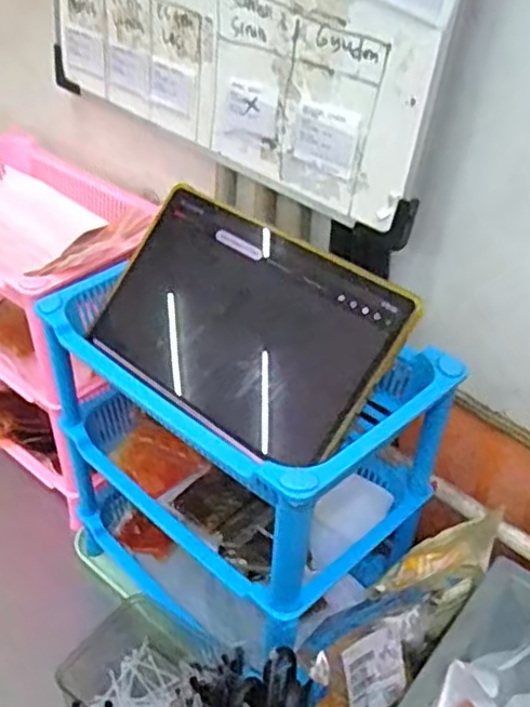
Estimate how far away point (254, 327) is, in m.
0.556
